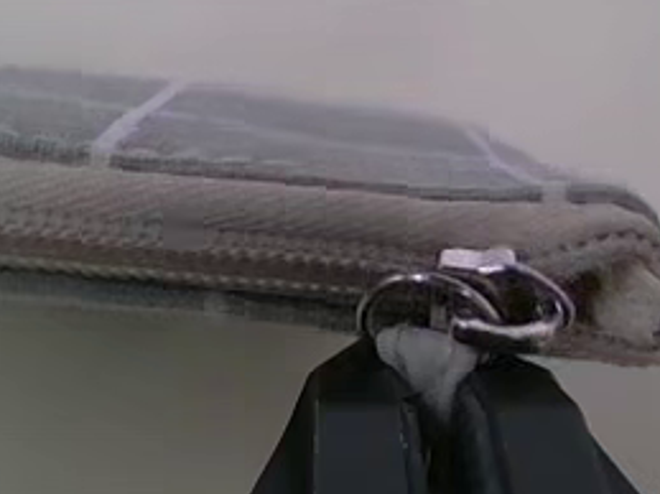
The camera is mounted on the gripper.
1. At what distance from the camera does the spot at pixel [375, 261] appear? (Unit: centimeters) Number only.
8.8
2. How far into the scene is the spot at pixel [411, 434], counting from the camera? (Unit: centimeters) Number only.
7.3
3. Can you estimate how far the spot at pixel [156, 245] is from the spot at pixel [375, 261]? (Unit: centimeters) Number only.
1.9
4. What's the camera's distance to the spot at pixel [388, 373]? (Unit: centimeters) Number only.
7.9
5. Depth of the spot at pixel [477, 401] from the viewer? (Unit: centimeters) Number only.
7.6
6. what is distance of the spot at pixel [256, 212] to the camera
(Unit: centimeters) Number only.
8.7
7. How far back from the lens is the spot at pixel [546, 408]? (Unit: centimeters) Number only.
7.5
